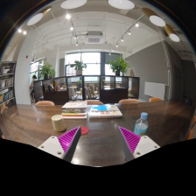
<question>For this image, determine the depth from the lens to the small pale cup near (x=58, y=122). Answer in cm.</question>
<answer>40.1cm</answer>
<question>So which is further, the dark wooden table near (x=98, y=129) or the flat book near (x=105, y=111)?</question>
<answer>the flat book</answer>
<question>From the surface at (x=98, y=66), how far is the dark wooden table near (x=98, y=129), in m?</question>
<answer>6.172m</answer>
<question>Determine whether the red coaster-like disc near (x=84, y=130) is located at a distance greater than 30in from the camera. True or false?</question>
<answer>false</answer>
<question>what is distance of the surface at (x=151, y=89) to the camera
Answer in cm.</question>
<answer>321.1cm</answer>
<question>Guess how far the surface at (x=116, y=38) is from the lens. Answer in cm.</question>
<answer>398.2cm</answer>
